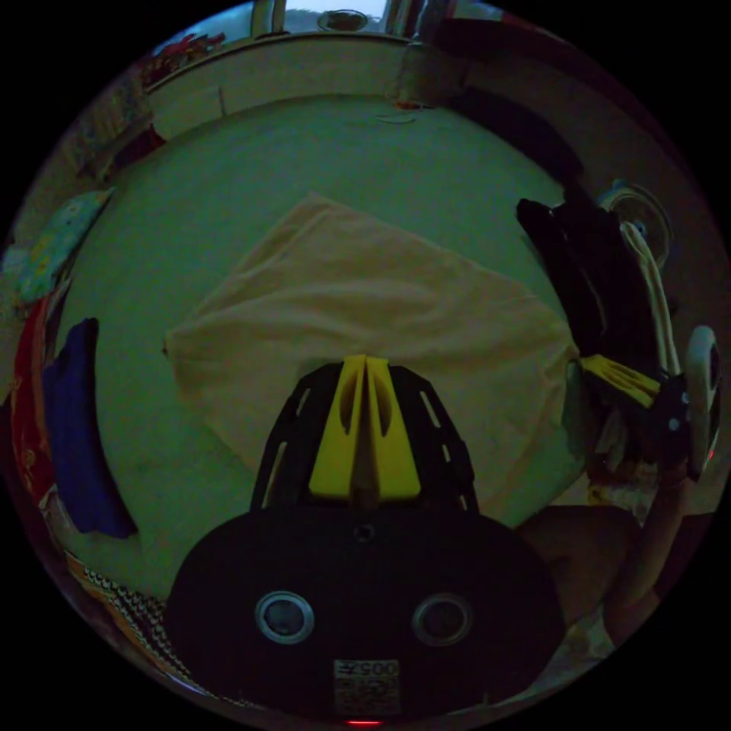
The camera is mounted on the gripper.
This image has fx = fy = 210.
[request] Is the spot at pixel <223, 253> or is the spot at pixel <536, 241> the farther one from the camera?
[reply] The spot at pixel <536, 241>
[request] I'd like the distance from the camera to the spot at pixel <504, 443>.
[reply] 300 mm
[request] Estimate the distance between the camera and the spot at pixel <311, 312>.
[reply] 297 mm
[request] how far apart the spot at pixel <505, 496> and the spot at pixel <536, 241>
[reply] 580 mm
[request] Range to the spot at pixel <543, 400>?
[reply] 324 mm
[request] Tell me the distance from the camera to the spot at pixel <352, 347>.
[reply] 294 mm
[request] Say the depth of the spot at pixel <505, 496>.
[reply] 288 mm
